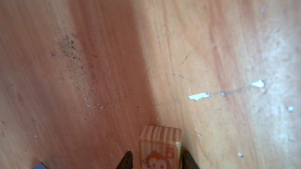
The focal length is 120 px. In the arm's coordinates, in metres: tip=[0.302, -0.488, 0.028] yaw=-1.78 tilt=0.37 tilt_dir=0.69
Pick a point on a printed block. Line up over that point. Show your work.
Printed block: at (159, 164)
Going straight down, the gripper lands at: (157, 157)
Gap right in the picture ≈ 0.005 m
Gap up in the picture ≈ 0.006 m (measured parallel to the ground, though from here the point appears below the landing spot)
Picture right, in the arm's axes = (cos(yaw), sin(yaw)) = (cos(-1.78), sin(-1.78)) = (-0.208, -0.978)
Picture up, in the arm's axes = (-sin(yaw), cos(yaw)) = (0.978, -0.208)
Move = gap right · picture right + gap up · picture up = 0.005 · (-0.208, -0.978) + 0.006 · (0.978, -0.208) = (0.005, -0.006) m
New position = tip + move = (0.302, -0.488) + (0.005, -0.006) = (0.307, -0.494) m
Length of the move = √(0.005² + (-0.006)²) = 0.008 m
Lined up already (within 0.02 m)? 0.008 < 0.02, so yes
